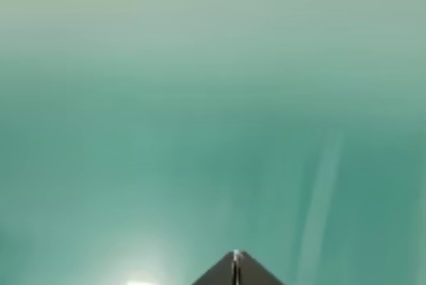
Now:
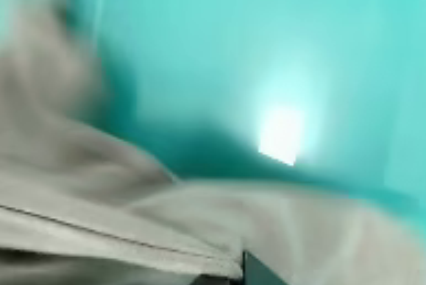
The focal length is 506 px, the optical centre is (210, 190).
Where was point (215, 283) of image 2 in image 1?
on the gripper
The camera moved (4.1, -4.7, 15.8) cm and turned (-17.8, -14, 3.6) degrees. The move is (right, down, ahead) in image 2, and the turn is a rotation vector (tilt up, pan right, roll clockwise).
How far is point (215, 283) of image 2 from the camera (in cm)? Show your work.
Same point in image 1: it moves with the camera, so can't triangulate
Estimated depth: about 13.8 cm
